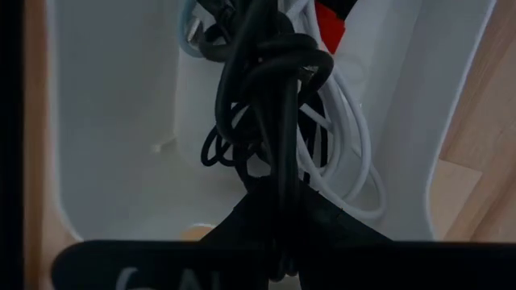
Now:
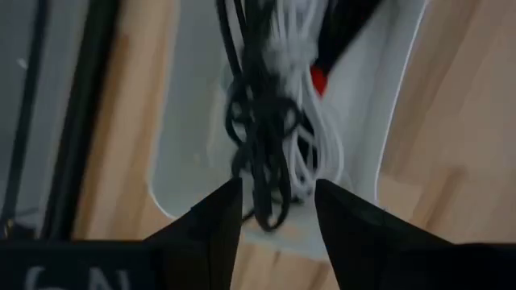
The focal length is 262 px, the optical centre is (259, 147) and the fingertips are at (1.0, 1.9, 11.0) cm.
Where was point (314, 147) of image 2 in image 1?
[324, 128]
